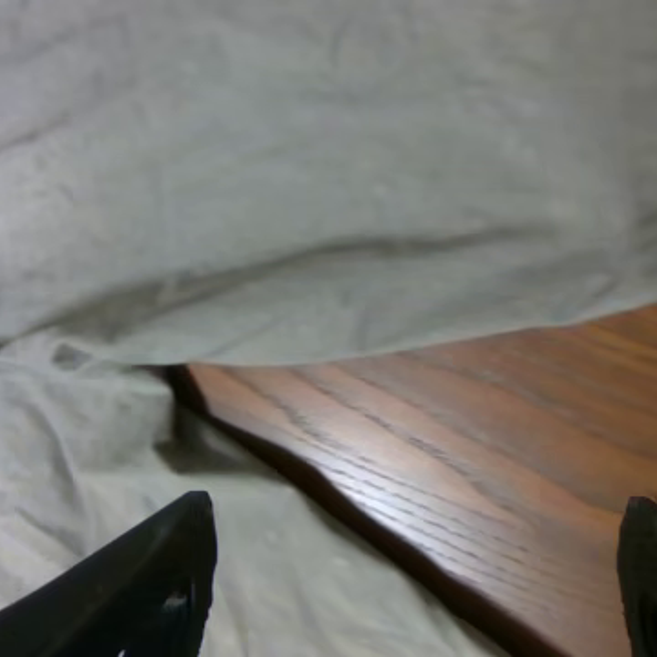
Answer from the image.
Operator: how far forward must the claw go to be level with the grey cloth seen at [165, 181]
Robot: 20.7 centimeters
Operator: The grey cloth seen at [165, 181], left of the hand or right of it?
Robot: left
